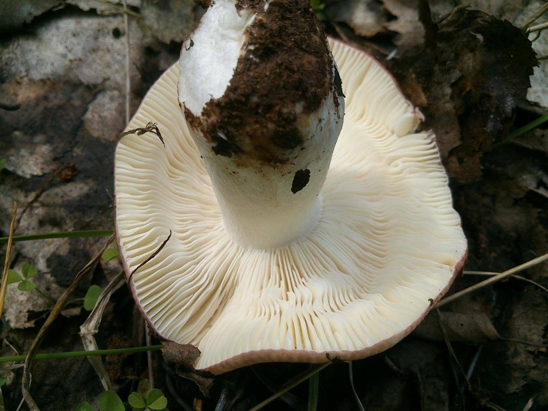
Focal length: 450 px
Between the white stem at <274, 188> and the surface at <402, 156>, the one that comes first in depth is the white stem at <274, 188>.
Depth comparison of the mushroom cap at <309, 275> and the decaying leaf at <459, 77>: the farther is the decaying leaf.
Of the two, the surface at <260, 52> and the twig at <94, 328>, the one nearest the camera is the surface at <260, 52>.
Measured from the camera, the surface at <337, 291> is 4.3 inches away.
